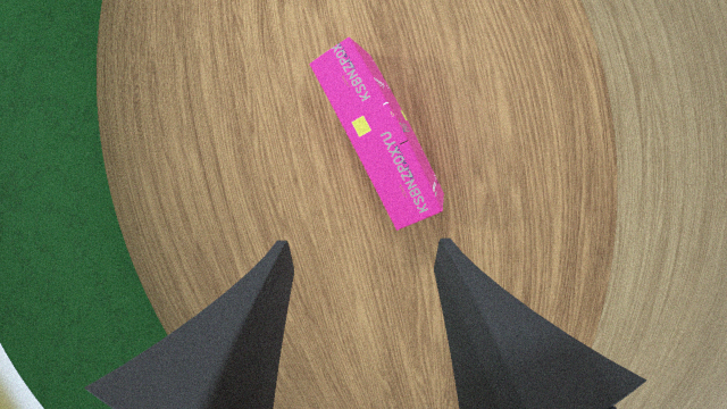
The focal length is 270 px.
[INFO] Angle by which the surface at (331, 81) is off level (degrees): 0
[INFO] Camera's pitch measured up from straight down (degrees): 24
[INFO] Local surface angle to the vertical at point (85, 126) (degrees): 0
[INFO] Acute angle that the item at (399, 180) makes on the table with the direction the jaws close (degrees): 62
